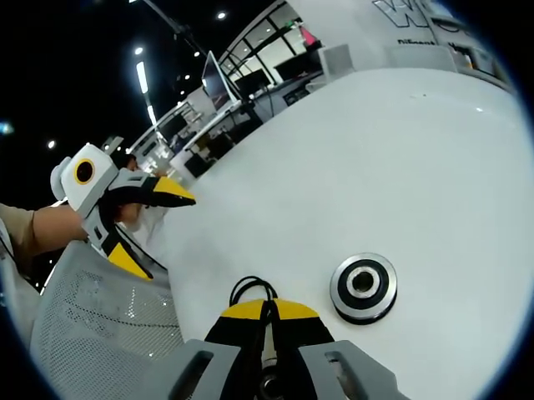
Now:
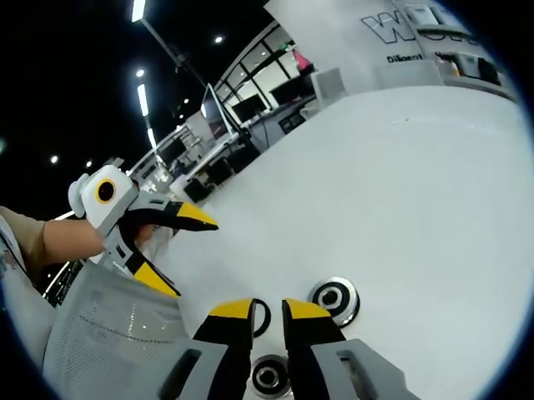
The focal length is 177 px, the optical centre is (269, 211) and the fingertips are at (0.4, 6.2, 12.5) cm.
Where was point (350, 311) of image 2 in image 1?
[388, 300]
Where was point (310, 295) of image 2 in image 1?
[335, 277]
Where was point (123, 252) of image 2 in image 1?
[100, 233]
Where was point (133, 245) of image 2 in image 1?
[111, 225]
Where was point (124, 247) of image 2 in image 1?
[102, 228]
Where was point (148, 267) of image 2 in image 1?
[122, 248]
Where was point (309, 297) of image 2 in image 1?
[333, 279]
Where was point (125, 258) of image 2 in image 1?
[101, 240]
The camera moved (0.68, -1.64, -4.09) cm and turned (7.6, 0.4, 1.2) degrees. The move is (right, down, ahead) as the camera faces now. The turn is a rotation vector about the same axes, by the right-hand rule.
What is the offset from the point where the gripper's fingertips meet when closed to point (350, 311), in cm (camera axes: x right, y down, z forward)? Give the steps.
Same point in image 1: (388, 300)
Lens distortion: too large to triangulate
Estimated depth ≈ 10.8 cm
Right of the camera ≈ 6.1 cm
Down from the camera ≈ 7.5 cm
Offset = (right, down, depth) − fingertips = (6.1, 7.5, 10.8) − (0.4, 6.2, 12.5) = (5.7, 1.3, -1.7) cm
Is that point where the fingertips would close? no
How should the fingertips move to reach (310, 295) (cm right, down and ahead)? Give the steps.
Same point in image 1: (335, 277)
Lens distortion: small
Corrected for the turn = (335, 277) rotated by (-7.6, -0.4, -1.2) degrees = (339, 304)
Disparity in x = 339 − 310 = 29 px
Pixels from centre = 339 − 269 = 70 px
Depth = (focal length × move right − pixels from centre × move ahead) / disparity = (177 × 0.68 − 70 × (-4.09)) / 29 = (120.36 − (-286.3)) / 29 = 406.66 / 29 = 14.0 cm
Right of the camera ≈ 3.7 cm
Down from the camera ≈ 7.3 cm
Offset = (right, down, depth) − fingertips = (3.7, 7.3, 14.0) − (0.4, 6.2, 12.5) = (3.3, 1.1, 1.5) cm
Is that point where the fingertips would close? maybe
